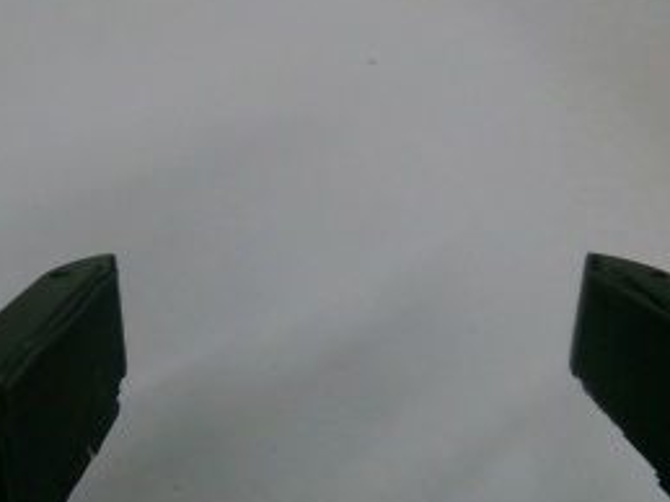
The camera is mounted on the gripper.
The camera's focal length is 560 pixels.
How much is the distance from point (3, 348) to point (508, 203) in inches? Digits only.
5.6
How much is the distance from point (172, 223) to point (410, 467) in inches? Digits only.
3.4
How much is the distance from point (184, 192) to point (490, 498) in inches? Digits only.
4.2
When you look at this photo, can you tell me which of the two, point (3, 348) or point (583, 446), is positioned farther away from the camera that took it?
point (583, 446)
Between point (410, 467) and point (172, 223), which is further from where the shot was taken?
point (172, 223)
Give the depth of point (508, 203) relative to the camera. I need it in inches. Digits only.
6.8
